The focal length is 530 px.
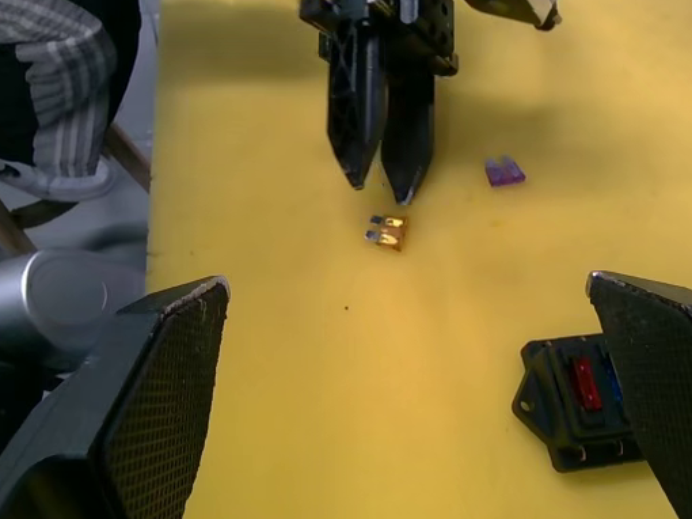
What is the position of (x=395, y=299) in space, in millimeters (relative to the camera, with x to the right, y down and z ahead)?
(22, 18, 241)

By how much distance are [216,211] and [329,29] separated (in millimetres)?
101

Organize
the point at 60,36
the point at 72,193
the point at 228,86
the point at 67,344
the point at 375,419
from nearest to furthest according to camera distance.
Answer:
1. the point at 375,419
2. the point at 228,86
3. the point at 67,344
4. the point at 60,36
5. the point at 72,193

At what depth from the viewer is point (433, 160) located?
10.96 inches

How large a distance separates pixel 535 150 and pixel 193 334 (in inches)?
9.73

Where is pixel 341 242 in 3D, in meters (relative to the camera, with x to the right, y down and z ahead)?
(-0.002, -0.008, 0.255)

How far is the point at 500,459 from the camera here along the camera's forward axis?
205 mm

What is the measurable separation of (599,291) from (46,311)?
0.376 metres

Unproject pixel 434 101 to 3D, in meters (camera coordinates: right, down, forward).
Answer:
(0.046, -0.082, 0.274)

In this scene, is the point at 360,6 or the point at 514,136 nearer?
the point at 360,6

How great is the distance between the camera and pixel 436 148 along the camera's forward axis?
28.2 cm

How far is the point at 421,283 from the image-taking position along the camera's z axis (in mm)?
245

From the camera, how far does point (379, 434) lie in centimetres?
21.1

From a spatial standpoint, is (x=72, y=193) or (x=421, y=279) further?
(x=72, y=193)

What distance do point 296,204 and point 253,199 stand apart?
22 mm

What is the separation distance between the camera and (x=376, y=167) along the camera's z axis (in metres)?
0.276

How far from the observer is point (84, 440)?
0.057m

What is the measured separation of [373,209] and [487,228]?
57 mm

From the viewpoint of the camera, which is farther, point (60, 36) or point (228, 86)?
point (60, 36)

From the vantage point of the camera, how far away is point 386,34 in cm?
23.7

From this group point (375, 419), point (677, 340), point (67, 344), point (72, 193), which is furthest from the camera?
point (72, 193)

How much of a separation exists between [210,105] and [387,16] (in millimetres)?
119

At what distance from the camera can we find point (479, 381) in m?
0.222
